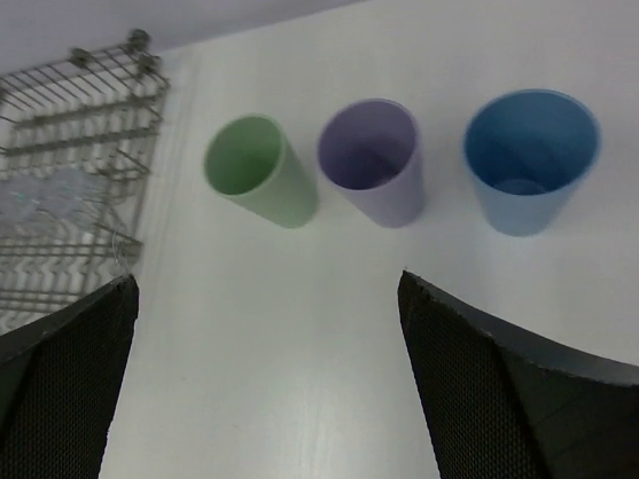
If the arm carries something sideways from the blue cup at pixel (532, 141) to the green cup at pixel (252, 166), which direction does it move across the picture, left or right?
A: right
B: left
B

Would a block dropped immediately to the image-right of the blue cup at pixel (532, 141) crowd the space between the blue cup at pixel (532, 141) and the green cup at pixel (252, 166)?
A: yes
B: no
B

